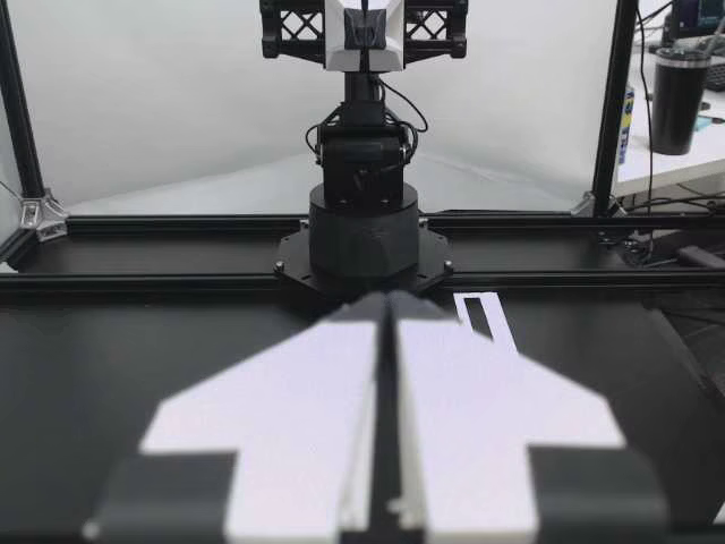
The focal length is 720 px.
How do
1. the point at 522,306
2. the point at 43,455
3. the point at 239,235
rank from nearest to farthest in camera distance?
the point at 43,455 < the point at 522,306 < the point at 239,235

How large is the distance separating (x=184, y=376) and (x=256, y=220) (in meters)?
0.32

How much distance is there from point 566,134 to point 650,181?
0.711 ft

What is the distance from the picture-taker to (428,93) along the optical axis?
934mm

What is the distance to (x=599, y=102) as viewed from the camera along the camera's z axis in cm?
94.3

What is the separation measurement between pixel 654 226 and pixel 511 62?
28.2cm

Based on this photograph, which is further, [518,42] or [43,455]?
[518,42]

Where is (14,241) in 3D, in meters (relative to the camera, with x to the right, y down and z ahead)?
(-0.451, -0.032, 0.877)

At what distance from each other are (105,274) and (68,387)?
17.9 cm

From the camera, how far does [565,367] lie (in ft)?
2.12

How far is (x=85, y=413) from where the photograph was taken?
60.6 cm

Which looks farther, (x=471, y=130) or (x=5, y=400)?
(x=471, y=130)

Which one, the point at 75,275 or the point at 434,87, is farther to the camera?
the point at 434,87

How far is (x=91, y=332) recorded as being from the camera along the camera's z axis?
70.9cm

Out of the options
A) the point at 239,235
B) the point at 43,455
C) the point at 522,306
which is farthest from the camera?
the point at 239,235

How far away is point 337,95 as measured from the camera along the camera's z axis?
93.9 centimetres

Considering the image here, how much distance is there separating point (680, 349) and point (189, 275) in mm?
503

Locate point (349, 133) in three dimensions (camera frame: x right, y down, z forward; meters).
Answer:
(-0.030, -0.115, 0.617)

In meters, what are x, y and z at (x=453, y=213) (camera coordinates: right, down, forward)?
(0.090, -0.072, 0.950)

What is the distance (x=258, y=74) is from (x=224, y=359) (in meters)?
0.41

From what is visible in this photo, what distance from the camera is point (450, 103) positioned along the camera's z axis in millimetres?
942

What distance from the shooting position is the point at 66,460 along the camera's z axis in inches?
21.95

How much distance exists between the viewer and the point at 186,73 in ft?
2.98
